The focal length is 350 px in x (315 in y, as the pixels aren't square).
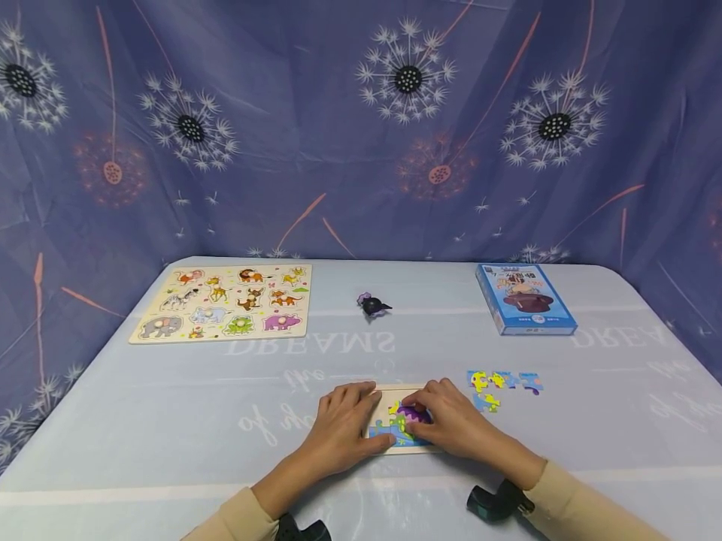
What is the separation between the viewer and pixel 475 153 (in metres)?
0.613

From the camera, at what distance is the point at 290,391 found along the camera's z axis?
52.5 centimetres

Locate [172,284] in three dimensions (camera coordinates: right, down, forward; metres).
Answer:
(-0.377, 0.031, 0.709)

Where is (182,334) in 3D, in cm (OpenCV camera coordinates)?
(-30.7, 12.3, 60.9)

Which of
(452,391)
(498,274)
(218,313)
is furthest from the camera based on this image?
(498,274)

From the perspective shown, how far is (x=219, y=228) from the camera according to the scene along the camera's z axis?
0.764m

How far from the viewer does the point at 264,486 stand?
0.367 metres

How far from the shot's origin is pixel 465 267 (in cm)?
80.1

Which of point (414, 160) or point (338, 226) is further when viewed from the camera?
point (338, 226)

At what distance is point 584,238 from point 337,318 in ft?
1.920

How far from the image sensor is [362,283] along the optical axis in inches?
28.98

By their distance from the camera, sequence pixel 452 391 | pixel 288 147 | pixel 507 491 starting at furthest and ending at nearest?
pixel 288 147 > pixel 452 391 > pixel 507 491

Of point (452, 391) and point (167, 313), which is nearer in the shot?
point (452, 391)

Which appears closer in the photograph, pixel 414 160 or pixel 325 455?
pixel 325 455

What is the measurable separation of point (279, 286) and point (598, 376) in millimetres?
592

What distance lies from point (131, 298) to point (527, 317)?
738 millimetres

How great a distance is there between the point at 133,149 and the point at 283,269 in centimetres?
36.2

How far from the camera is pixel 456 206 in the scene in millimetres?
693

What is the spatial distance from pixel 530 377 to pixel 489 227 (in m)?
0.351

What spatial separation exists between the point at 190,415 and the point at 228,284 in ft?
0.993

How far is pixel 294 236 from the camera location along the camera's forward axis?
75.5cm

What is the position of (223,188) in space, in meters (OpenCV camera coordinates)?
(-0.263, -0.175, 0.676)

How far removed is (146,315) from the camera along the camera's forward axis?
641 millimetres
